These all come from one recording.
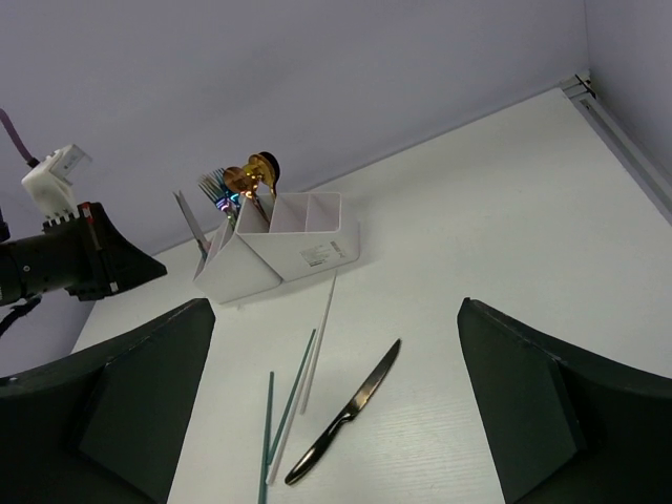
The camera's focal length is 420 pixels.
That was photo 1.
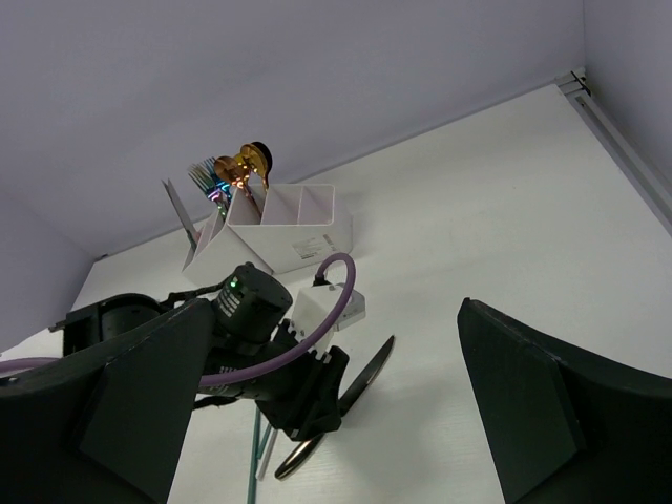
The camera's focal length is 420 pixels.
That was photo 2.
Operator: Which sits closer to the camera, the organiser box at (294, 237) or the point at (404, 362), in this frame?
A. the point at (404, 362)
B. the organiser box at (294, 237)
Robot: A
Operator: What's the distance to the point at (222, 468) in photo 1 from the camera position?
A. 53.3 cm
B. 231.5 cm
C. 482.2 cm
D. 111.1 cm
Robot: A
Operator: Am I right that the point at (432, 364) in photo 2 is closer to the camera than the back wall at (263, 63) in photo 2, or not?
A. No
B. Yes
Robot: B
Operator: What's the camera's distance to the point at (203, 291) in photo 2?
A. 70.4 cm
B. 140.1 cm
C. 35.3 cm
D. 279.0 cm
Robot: C
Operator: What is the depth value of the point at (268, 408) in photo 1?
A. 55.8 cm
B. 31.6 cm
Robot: A
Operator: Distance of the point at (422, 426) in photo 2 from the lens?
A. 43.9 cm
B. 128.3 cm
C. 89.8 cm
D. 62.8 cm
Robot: A
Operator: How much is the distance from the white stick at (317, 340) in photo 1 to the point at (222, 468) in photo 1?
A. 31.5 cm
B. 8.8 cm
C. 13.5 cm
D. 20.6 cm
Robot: D
